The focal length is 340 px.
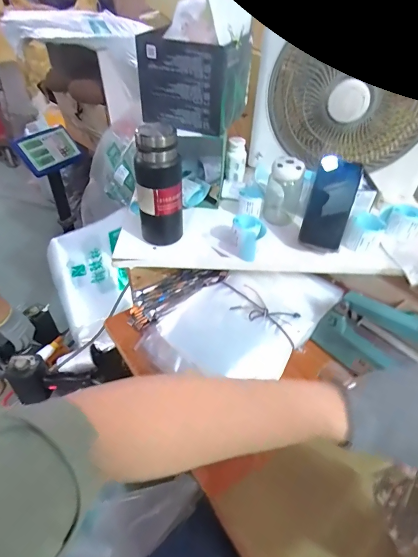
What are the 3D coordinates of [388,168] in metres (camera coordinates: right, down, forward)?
(0.397, -0.243, 0.761)

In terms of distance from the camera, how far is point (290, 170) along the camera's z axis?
661 mm

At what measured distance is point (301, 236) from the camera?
666 millimetres

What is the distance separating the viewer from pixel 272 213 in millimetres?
762

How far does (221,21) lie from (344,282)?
56.4 centimetres

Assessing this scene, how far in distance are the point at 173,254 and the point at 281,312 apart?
0.778 ft

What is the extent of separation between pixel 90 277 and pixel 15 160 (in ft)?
4.891

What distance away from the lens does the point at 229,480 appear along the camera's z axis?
52.7 centimetres

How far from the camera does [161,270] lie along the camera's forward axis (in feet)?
2.345

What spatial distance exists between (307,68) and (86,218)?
1.144m

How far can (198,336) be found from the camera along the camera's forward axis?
61.7 centimetres

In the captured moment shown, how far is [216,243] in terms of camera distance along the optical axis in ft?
2.278

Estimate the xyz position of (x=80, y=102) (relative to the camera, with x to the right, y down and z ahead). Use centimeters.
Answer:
(-49.2, -67.0, 131.0)

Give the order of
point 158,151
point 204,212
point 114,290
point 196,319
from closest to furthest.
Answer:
point 158,151 → point 196,319 → point 204,212 → point 114,290

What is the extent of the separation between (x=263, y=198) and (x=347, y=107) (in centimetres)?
23.7

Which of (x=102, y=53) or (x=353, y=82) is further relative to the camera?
(x=102, y=53)

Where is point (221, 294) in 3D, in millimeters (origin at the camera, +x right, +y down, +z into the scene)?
(25, 31, 665)

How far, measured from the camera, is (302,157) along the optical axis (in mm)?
789

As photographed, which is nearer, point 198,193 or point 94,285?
point 198,193

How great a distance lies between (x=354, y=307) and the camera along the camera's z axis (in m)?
0.601

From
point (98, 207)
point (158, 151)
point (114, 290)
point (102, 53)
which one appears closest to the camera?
point (158, 151)

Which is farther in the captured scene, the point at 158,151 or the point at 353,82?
the point at 353,82

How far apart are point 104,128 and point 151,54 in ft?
2.747
